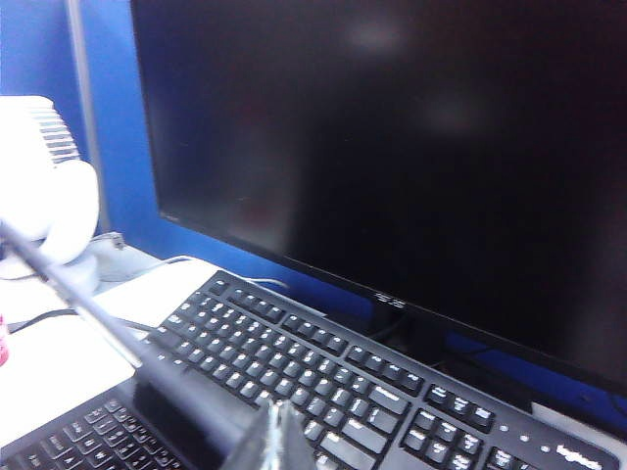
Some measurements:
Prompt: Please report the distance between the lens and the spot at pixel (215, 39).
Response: 393 millimetres

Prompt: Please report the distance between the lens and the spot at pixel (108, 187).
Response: 860 millimetres

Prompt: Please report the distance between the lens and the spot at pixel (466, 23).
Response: 273 millimetres

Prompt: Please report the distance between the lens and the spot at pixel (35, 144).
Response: 590 millimetres

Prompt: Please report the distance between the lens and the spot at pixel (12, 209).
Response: 562 millimetres

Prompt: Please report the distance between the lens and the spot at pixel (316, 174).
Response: 382 millimetres

